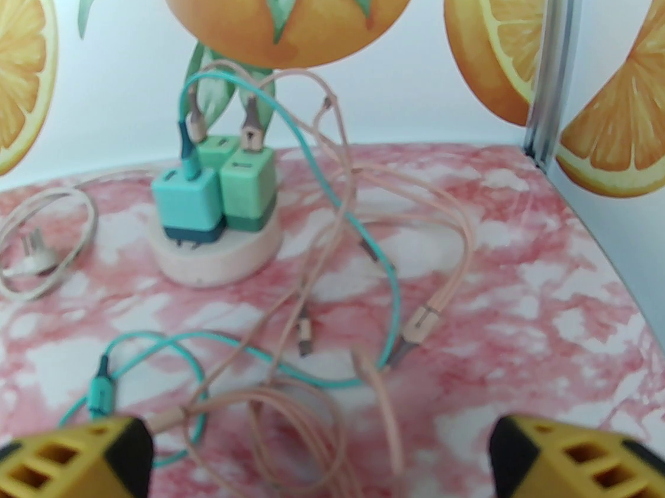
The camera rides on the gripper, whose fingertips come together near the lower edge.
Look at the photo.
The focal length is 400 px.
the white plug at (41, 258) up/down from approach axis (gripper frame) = down: 3.4 centimeters
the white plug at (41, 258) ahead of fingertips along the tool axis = 16.9 centimeters
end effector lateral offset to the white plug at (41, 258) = left: 22.8 centimeters
